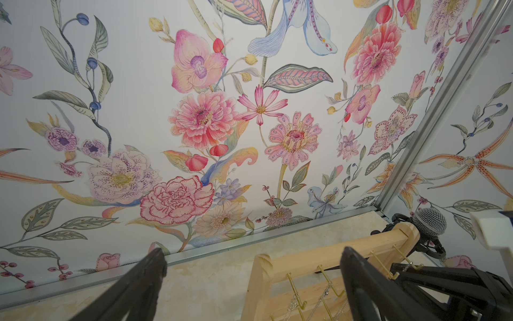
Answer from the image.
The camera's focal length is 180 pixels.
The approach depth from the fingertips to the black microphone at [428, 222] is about 201 mm.
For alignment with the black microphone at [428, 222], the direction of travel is right.
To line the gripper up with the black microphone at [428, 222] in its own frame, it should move 349 mm to the right and 183 mm down.
